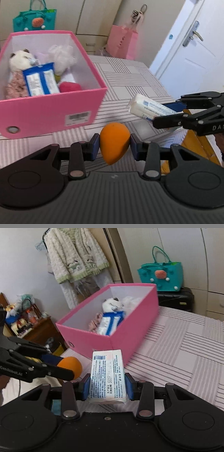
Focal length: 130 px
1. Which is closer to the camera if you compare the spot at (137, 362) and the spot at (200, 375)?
Between the spot at (137, 362) and the spot at (200, 375), the one closer to the camera is the spot at (200, 375).
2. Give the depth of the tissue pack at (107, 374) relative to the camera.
The z-distance from the camera to the tissue pack at (107, 374) is 13.3 centimeters.
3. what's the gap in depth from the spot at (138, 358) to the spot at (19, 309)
The extra depth of the spot at (19, 309) over the spot at (138, 358) is 83.9 centimeters.
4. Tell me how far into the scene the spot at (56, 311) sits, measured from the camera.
In this image, the depth of the spot at (56, 311) is roughly 164.2 centimeters.
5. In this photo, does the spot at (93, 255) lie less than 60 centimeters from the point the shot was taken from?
nope
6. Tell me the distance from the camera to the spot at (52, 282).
Judging by eye, the spot at (52, 282) is 146.7 centimeters from the camera.
